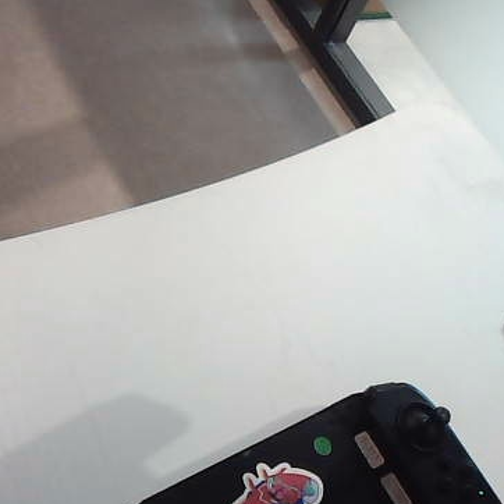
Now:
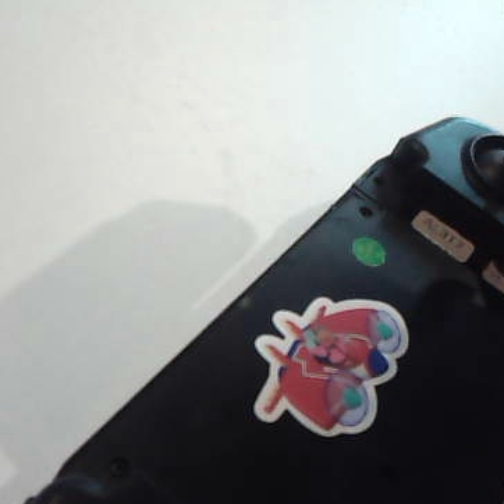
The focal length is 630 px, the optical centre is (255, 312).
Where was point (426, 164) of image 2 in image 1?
[371, 408]
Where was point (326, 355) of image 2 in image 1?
[274, 493]
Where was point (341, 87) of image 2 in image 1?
[368, 330]
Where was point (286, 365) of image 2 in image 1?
[253, 491]
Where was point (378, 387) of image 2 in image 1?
out of view
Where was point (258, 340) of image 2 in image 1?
[245, 474]
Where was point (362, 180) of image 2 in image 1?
[339, 403]
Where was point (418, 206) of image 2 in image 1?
[362, 428]
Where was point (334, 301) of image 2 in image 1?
[291, 466]
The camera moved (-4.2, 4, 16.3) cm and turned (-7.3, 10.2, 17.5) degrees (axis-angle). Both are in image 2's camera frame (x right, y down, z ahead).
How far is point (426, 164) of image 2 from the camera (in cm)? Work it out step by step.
In image 1: (371, 408)
Lens distortion: small
With the camera's turn undone = (371, 408) rotated by (7.3, -10.2, -17.5) degrees = (269, 306)
Parallax in x = 269 − 426 = -157 px
Pixels from centre = 269 − 255 = 14 px
Depth = (focal length × move right − pixels from centre × move ahead) / parallax = (630 × (-4.2) − 14 × 16.3) / (-157) = (-2646 − 228.2) / (-157) = -2874.2 / (-157) = 18.3 cm
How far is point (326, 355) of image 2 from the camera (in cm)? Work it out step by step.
In image 1: (274, 493)
Lens distortion: small
With the camera's turn undone = (274, 493) rotated by (7.3, -10.2, -17.5) degrees = (204, 413)
Parallax in x = 204 − 326 = -122 px
Pixels from centre = 204 − 255 = -51 px
Depth = (focal length × move right − pixels from centre × move ahead) / parallax = (630 × (-4.2) − (-51) × 16.3) / (-122) = (-2646 − (-831.3)) / (-122) = -1814.7 / (-122) = 14.9 cm
